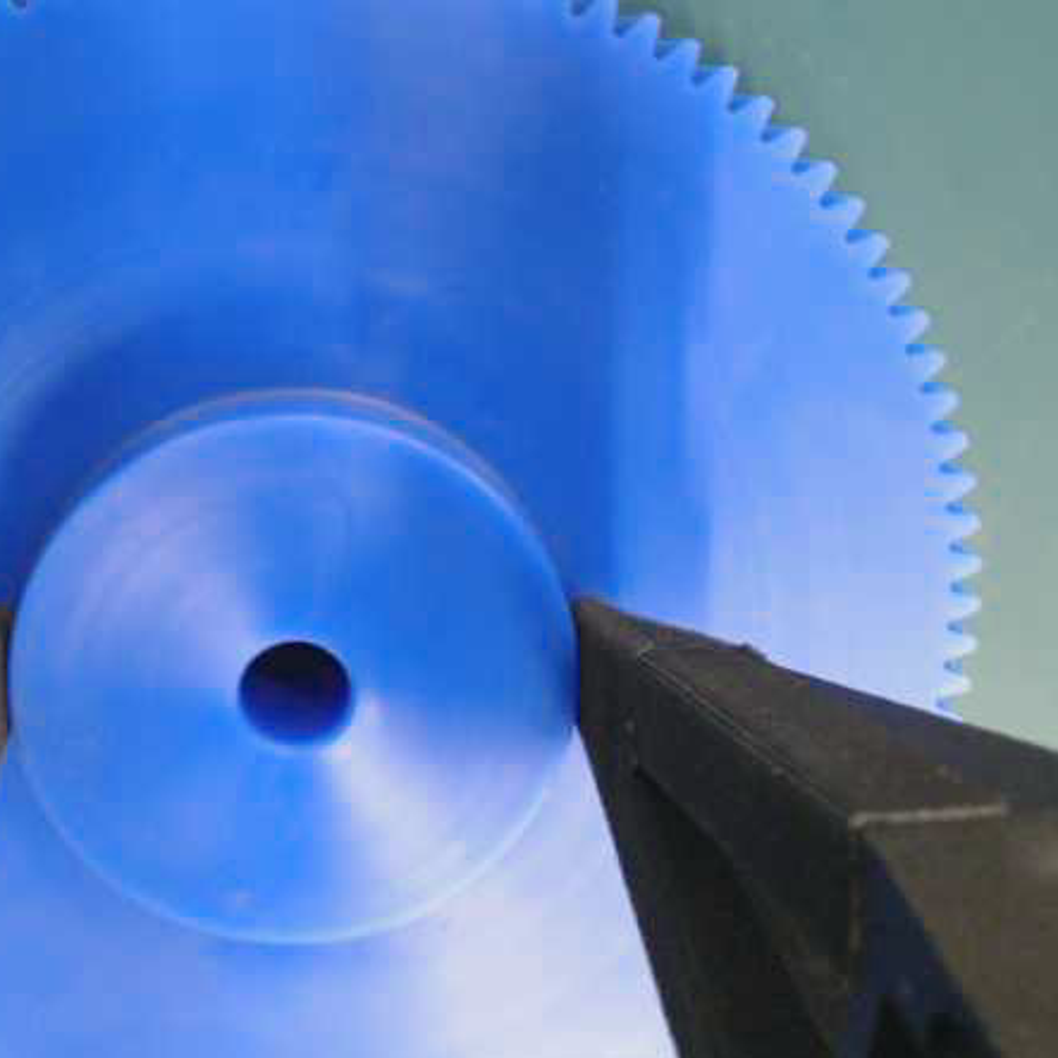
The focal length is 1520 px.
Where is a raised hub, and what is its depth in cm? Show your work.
Pixel: (294, 657)
Edge pixels: (15, 667), (571, 667)
Apparent size = 571 − 15 = 556 px
True size ≈ 5.8 cm
Distance from the camera = focal length × true size / apparent size = 1520 × 5.8 / 556 = 15.9 cm
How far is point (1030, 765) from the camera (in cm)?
10.7
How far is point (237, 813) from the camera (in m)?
0.162
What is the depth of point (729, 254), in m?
0.159
